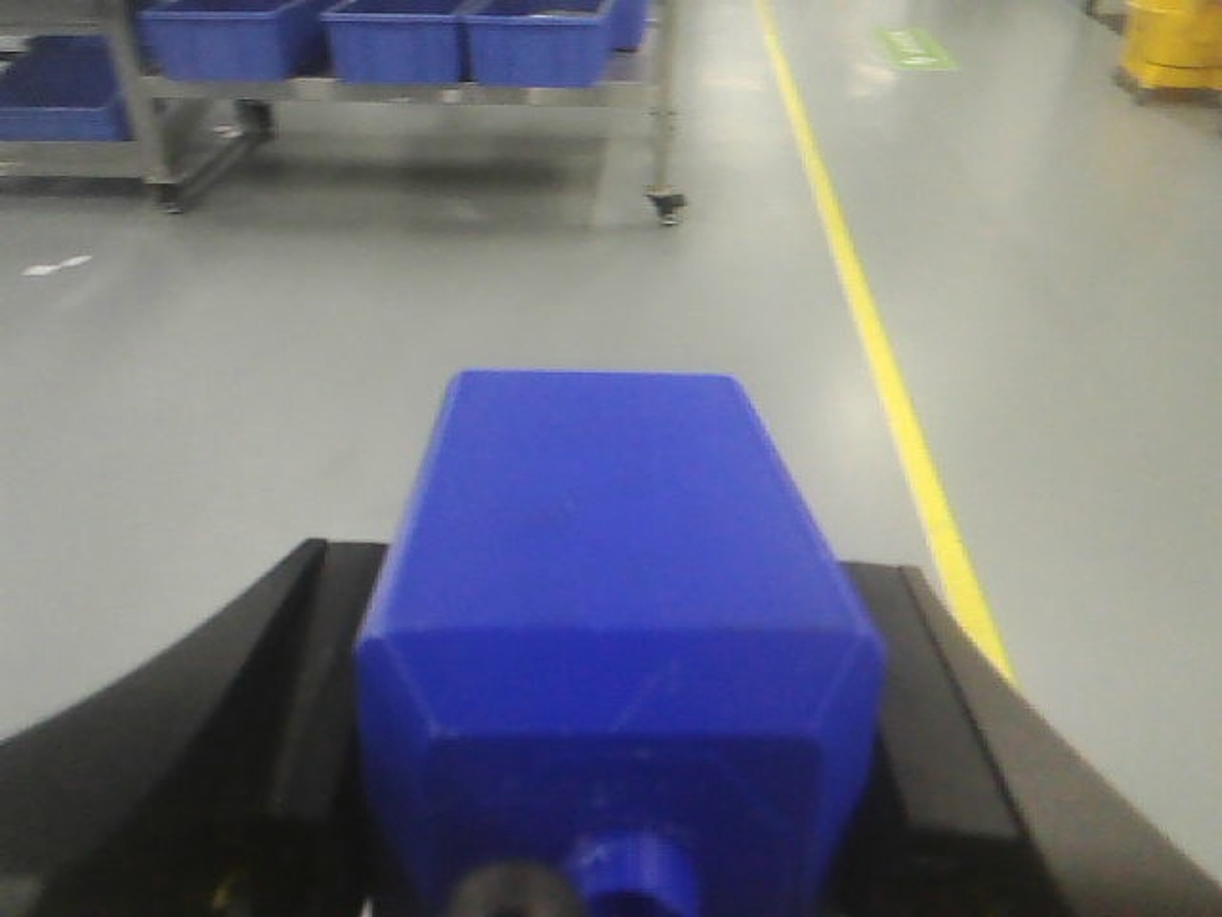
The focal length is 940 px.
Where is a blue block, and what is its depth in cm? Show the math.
Pixel: (621, 648)
Edges: (358, 644), (881, 644)
Apparent size = 881 - 358 = 523 px
Actual size ≈ 4.4 cm
Depth = focal length · actual size / apparent size = 940 · 4.4 / 523 = 7.9 cm
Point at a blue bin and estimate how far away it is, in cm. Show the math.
Pixel: (384, 39)
Edges: (331, 42), (463, 42)
Apparent size = 463 - 331 = 132 px
Actual size ≈ 33.9 cm
Depth = focal length · actual size / apparent size = 940 · 33.9 / 132 = 241.4 cm
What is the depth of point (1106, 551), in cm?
152.7
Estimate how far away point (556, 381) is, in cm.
19.8
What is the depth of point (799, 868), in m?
0.078
